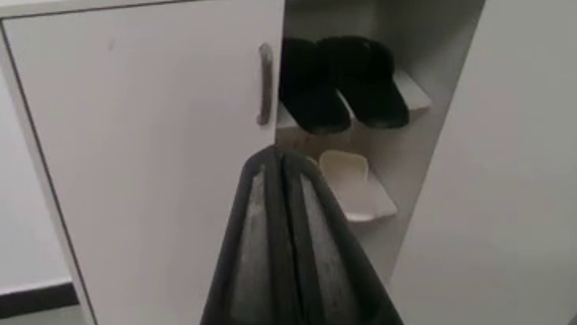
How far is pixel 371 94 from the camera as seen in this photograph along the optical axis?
2.448 feet

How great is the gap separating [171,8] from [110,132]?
0.141 m

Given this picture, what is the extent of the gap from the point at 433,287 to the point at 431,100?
12.85 inches

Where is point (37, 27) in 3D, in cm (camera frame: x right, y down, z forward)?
(-21.0, -11.3, 42.1)

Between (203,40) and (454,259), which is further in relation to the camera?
(454,259)

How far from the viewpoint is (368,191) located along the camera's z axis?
926 millimetres

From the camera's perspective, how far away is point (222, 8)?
1.566 feet

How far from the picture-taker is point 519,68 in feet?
2.064

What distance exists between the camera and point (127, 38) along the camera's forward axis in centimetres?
45.9

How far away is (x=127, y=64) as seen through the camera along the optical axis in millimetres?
474

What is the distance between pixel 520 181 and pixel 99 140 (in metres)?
0.532

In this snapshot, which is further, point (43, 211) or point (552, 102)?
point (43, 211)

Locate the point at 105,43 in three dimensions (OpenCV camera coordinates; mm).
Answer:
(-163, -105, 452)

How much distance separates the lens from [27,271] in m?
1.026

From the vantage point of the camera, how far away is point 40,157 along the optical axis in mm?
494

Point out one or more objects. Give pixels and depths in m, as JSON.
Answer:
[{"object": "black slippers", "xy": [340, 78], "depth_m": 0.768}]

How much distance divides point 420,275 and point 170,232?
452 mm

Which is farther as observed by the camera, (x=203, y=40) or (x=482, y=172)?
(x=482, y=172)
